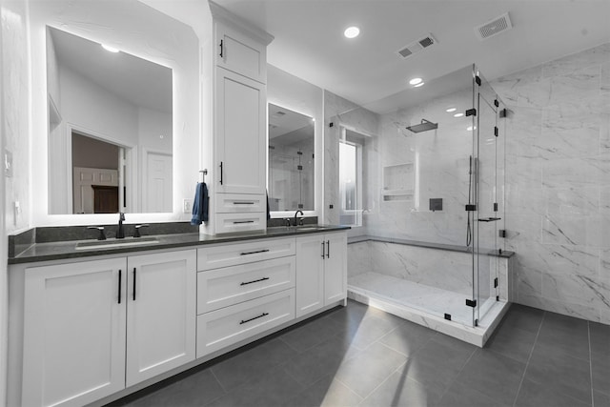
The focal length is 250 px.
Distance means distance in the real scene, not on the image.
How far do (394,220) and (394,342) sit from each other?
2.09 m

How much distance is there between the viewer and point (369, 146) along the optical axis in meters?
3.93

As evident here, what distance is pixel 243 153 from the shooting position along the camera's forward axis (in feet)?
7.53

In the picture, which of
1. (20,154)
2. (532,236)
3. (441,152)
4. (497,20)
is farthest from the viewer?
(441,152)

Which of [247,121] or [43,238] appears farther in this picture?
[247,121]

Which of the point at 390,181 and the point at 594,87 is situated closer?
the point at 594,87

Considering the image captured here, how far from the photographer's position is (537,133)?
2.80 m

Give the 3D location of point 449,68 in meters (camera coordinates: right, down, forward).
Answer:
(1.68, -1.57, 2.92)

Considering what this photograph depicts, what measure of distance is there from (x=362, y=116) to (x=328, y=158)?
931mm

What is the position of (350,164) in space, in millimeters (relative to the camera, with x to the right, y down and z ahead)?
(683, -589, 3797)

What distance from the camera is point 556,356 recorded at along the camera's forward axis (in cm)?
188

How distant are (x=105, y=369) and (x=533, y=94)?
446cm

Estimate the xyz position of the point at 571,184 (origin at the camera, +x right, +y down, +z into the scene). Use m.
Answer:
(2.76, -0.20, 2.61)

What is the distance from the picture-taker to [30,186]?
1.60 metres

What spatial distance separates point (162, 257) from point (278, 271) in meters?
0.94

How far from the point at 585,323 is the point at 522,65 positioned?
9.00 feet

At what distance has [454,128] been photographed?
10.6 feet

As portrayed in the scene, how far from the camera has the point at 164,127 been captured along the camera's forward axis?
2.15 m

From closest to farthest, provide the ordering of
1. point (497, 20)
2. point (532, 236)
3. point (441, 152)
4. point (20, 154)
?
point (20, 154) < point (497, 20) < point (532, 236) < point (441, 152)

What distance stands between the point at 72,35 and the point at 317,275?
8.81ft

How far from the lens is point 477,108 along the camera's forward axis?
2.44 metres

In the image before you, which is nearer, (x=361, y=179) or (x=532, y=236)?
(x=532, y=236)

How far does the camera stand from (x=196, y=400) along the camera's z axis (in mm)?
1449
